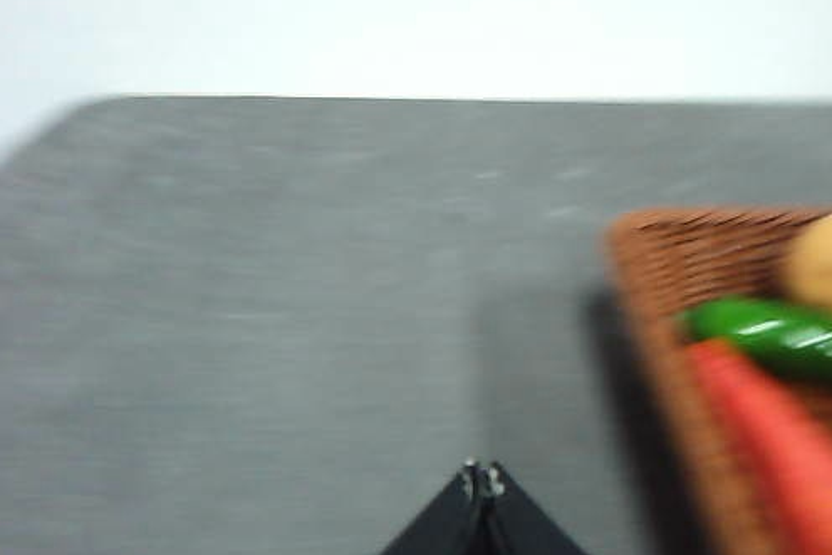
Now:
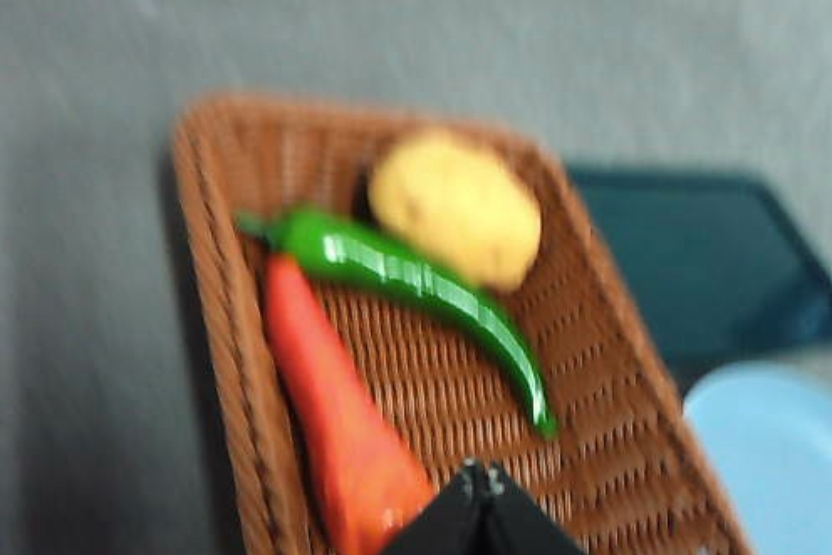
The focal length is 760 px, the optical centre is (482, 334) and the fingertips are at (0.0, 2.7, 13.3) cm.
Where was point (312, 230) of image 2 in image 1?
[737, 306]
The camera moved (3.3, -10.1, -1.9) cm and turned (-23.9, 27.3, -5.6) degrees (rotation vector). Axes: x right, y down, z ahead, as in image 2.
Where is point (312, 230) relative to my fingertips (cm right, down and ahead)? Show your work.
Same point in image 1: (737, 306)
Lens distortion: small
Without the rotation = (737, 306) rotated by (23.9, -27.3, 5.6) degrees = (385, -24)
Parallax in y = -24 - 230 = -254 px
Pixels from centre = -24 - 334 = -358 px
Depth = (focal length * move down - pixels from centre * move ahead) / parallax = (760 * (-10.1) - (-358) * (-1.9)) / (-254) = (-7676 - 680.2) / (-254) = -8356.2 / (-254) = 32.9 cm
Right of the camera = (x - centre x) * depth / focal length = (312 - 482) * 32.9 / 760 = -7.4 cm
Down from the camera = (y - centre y) * depth / focal length = (230 - 334) * 32.9 / 760 = -4.5 cm
Offset = (right, down, depth) - fingertips = (-7.4, -4.5, 32.9) - (0.0, 2.7, 13.3) = (-7.4, -7.2, 19.6) cm
Between the fingers? no
